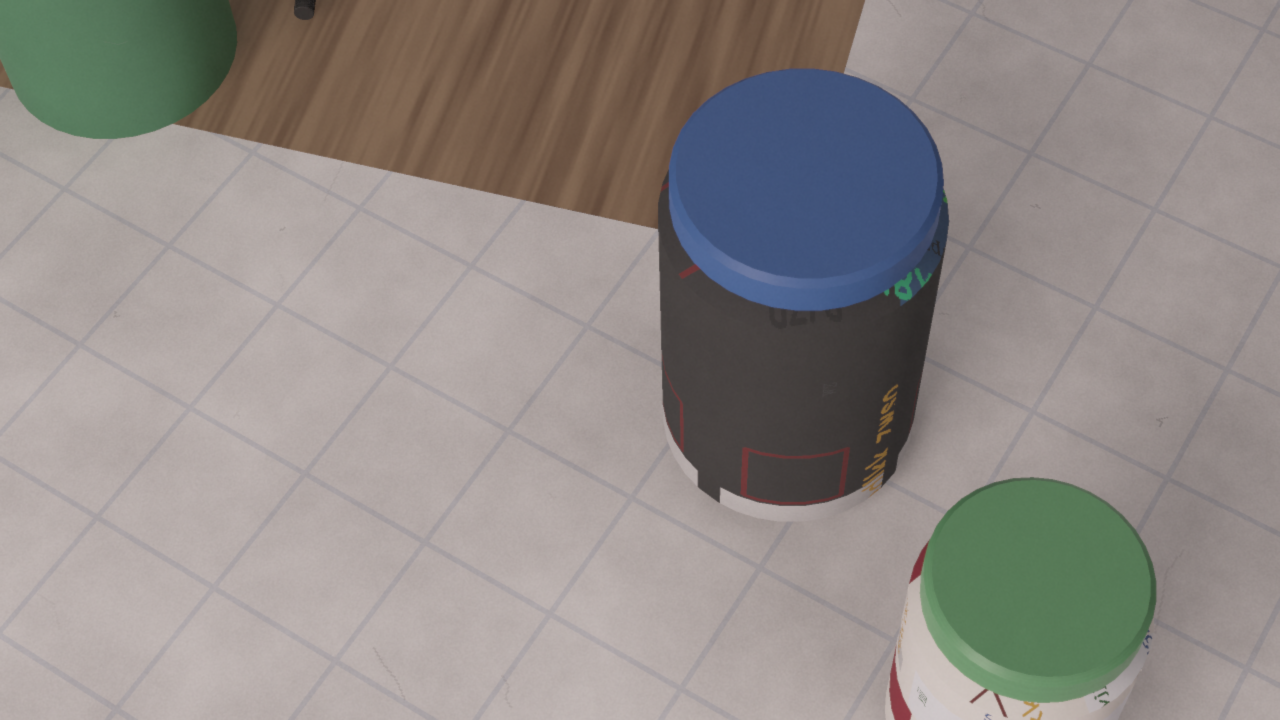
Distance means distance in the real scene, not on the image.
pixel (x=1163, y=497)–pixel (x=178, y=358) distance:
34.2 cm
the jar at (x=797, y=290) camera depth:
55.7 cm
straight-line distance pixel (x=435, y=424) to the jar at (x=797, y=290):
18.4 cm
